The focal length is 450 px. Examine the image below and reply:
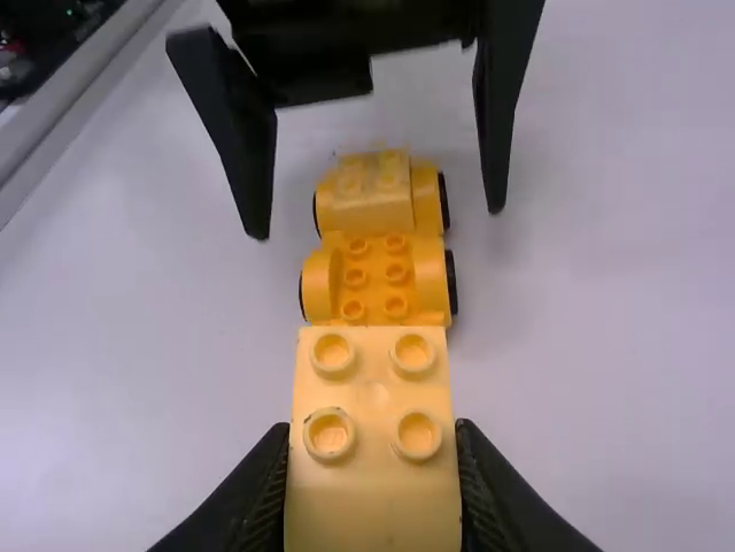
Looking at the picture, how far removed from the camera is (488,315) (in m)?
0.18

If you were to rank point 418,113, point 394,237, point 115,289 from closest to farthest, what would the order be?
point 394,237 → point 115,289 → point 418,113

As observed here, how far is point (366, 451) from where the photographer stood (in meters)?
0.08

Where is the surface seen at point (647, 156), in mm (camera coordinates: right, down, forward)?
(136, -61, 217)

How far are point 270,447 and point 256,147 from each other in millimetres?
141

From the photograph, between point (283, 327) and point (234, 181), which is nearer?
point (234, 181)

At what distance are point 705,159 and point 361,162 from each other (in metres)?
0.16

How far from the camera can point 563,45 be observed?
0.29 meters

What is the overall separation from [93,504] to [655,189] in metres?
0.27

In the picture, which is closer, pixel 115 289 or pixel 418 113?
pixel 115 289

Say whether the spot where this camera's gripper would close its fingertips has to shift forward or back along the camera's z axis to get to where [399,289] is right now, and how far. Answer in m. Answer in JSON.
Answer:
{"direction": "forward", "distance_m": 0.080}

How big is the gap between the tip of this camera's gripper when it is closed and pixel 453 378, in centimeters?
8.1

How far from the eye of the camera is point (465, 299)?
0.622 feet

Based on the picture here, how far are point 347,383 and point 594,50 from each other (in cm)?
29.4

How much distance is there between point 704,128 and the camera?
221 millimetres

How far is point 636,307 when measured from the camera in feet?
0.56

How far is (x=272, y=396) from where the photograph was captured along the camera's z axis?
181 millimetres

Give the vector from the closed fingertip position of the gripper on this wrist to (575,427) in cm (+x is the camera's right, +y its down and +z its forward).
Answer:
(6.9, 1.4, 5.5)

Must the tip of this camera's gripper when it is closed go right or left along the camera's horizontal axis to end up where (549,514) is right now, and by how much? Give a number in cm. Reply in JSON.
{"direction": "right", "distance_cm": 2.3}

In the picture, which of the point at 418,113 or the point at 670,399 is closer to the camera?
the point at 670,399

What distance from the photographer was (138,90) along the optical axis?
39.1 centimetres

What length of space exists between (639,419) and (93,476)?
20.2 cm

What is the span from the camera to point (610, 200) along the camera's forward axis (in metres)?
0.21

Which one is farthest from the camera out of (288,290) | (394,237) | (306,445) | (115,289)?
(115,289)

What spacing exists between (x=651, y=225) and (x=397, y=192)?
0.11 m

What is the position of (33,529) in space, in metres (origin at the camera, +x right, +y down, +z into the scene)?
(-0.126, 0.093, 0.168)

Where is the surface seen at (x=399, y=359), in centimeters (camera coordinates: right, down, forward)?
(0.6, 1.5, 8.8)
